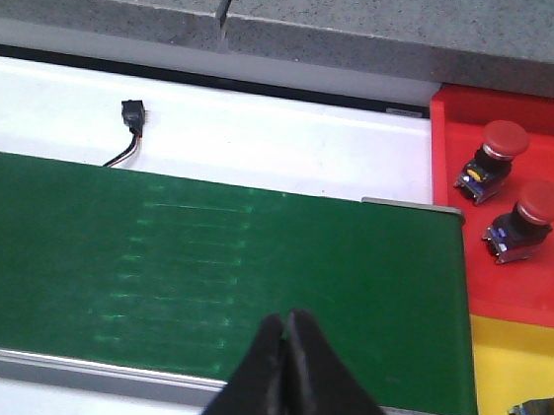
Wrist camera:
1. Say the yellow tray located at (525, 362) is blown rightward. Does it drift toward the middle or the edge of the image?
the edge
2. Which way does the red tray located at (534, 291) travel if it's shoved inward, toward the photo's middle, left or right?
left
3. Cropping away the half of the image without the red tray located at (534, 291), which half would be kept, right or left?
right
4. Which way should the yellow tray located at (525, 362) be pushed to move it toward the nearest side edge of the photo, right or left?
right
